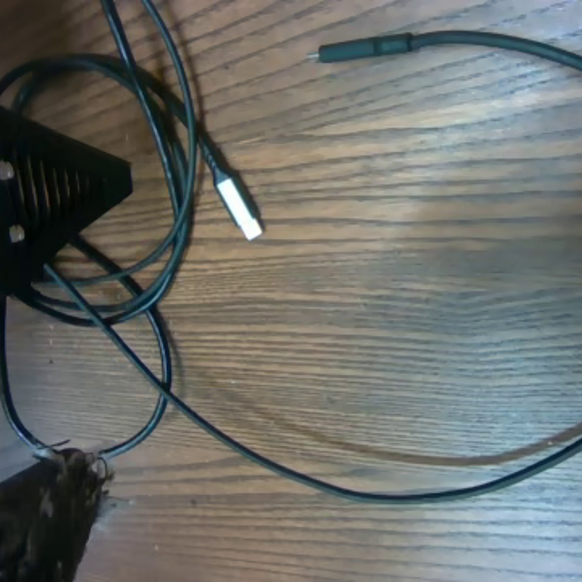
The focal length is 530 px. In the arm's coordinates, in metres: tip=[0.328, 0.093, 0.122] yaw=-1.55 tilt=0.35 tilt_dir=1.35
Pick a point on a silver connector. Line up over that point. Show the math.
Silver connector: pixel (248, 223)
Going straight down, the gripper lands at: (475, 272)
Gap right in the image ~ -0.103 m
Gap up in the image ~ 0.012 m
Image right, in the arm's axes = (cos(yaw), sin(yaw)) = (cos(-1.55), sin(-1.55)) = (0.021, -1.000)
Image up, in the arm's axes = (-sin(yaw), cos(yaw)) = (1.000, 0.021)
Move = gap right * image right + gap up * image up = -0.103 * (0.021, -1.000) + 0.012 * (1.000, 0.021) = (0.010, 0.103) m
Target = tip + move = (0.328, 0.093) + (0.010, 0.103) = (0.338, 0.196) m
Length of the move = sqrt(0.010**2 + 0.103**2) = 0.103 m
Lined up before moving (within 0.02 m)? 0.103 >= 0.02, so no
